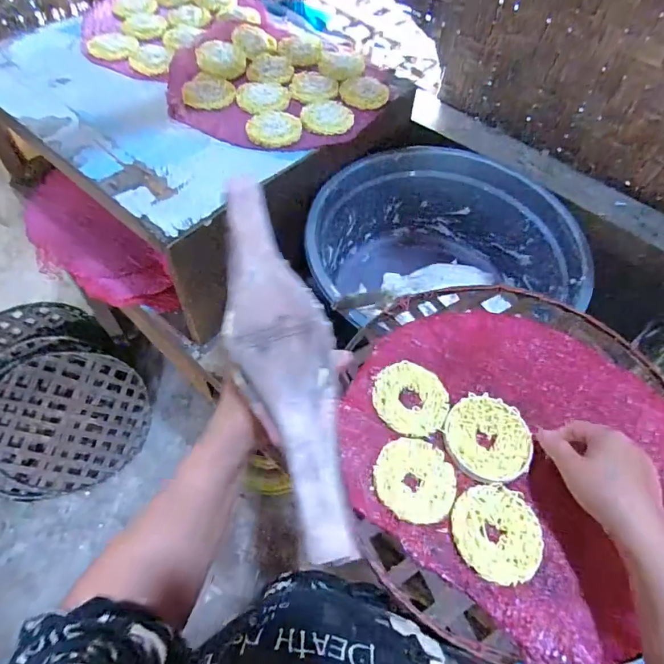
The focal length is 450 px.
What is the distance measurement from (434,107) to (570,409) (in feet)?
2.503

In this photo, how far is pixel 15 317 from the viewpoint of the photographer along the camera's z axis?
1.199 meters

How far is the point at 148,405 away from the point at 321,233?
996 mm

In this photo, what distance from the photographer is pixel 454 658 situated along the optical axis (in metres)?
0.299

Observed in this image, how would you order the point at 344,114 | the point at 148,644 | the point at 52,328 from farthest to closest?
the point at 52,328, the point at 344,114, the point at 148,644

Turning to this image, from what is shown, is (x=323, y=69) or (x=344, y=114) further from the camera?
(x=323, y=69)

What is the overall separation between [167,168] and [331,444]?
0.505 m

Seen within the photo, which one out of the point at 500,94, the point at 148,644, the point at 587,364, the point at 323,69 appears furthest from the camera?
the point at 500,94

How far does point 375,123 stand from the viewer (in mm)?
717

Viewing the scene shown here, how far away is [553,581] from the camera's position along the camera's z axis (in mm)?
388

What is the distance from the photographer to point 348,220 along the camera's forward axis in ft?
2.603

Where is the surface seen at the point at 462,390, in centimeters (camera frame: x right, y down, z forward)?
(14.3, 6.4, 49.1)

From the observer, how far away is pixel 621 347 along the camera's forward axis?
0.530 metres

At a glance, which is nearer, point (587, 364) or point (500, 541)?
point (500, 541)

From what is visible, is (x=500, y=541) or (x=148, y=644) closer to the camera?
(x=148, y=644)

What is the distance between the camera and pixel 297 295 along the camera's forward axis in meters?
0.297

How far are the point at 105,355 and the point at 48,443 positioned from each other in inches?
11.33

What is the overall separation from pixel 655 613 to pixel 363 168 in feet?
2.153

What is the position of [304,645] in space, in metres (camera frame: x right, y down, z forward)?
(-0.016, 0.187, 0.268)

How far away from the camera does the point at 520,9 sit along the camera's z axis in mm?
791

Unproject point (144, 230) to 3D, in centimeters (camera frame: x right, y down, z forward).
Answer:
(-23.2, -12.5, 55.8)

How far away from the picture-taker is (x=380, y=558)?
0.390m

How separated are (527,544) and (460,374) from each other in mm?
176
